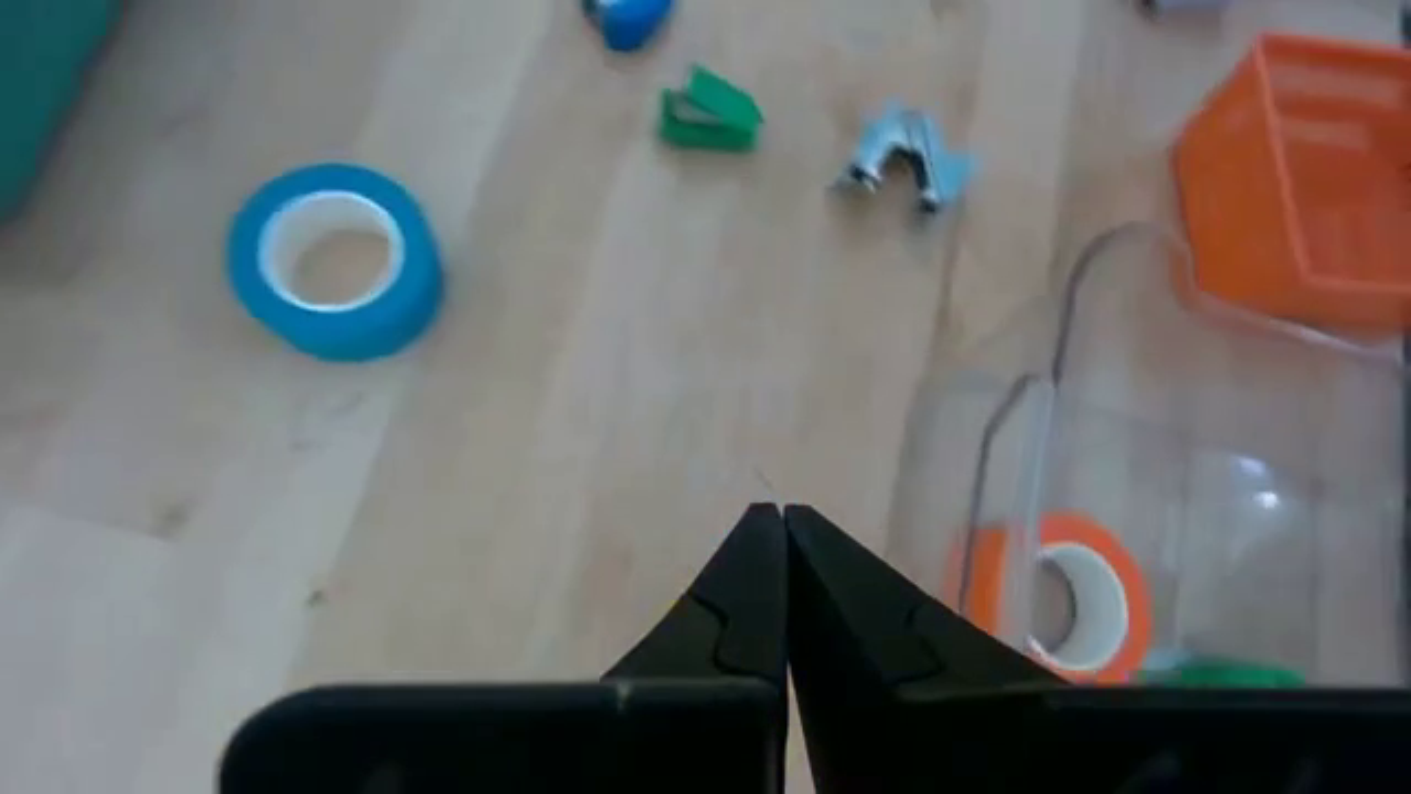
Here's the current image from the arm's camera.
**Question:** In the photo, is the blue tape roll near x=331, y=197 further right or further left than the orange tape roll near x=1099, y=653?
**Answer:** left

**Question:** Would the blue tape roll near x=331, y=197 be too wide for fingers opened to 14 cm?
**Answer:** no

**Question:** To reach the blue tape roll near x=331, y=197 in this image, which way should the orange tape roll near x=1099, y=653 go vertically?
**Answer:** up

